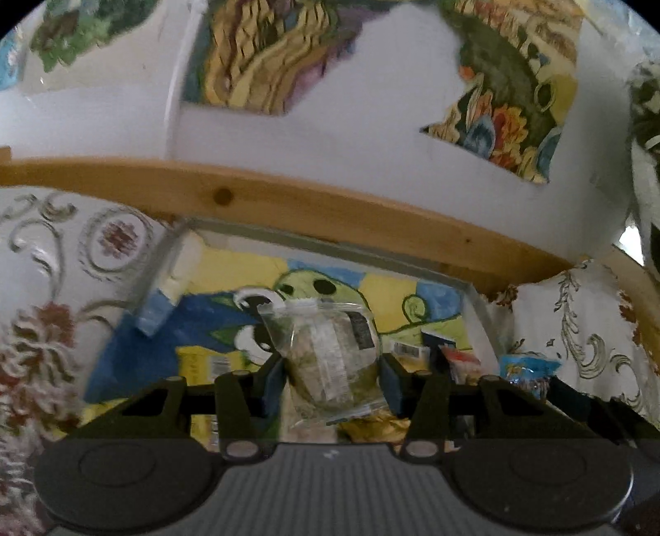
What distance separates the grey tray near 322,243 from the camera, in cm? 32.7 cm
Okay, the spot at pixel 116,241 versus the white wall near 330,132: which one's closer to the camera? The spot at pixel 116,241
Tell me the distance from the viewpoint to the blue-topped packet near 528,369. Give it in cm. 17.7 cm
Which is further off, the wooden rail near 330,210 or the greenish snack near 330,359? The wooden rail
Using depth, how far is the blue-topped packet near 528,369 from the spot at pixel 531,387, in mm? 13 mm
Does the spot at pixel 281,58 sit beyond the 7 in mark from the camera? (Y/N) Y
